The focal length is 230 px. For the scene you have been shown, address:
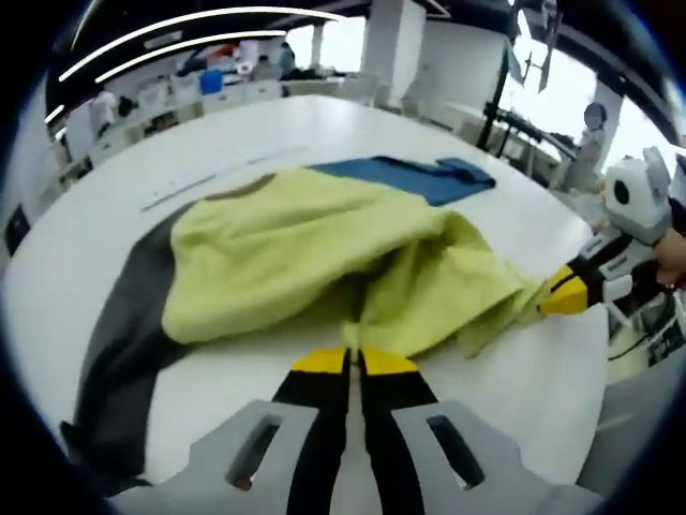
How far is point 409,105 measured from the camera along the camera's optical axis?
110.09 inches

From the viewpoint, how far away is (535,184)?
16.96 inches

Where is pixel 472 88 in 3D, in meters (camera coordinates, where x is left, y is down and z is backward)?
(-2.254, -3.047, -3.008)

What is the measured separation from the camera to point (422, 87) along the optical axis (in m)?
3.606

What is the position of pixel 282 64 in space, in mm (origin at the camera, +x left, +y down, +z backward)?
(1332, -3582, -3140)

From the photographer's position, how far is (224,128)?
1.492 feet

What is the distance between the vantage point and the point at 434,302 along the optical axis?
0.430 ft

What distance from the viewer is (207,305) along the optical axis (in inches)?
4.70

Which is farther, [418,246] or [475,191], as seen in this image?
[475,191]

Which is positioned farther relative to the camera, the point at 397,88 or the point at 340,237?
the point at 397,88

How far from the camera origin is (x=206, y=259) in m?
0.162

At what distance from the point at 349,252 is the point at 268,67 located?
4462 millimetres

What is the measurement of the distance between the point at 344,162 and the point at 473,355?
29.0 cm

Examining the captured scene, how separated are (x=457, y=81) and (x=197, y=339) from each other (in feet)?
16.191

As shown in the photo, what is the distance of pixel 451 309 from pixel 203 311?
0.152m

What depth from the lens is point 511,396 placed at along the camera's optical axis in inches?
4.30

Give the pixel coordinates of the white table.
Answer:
(129, 182)

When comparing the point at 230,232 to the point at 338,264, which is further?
the point at 230,232

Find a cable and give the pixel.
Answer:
[632, 348]
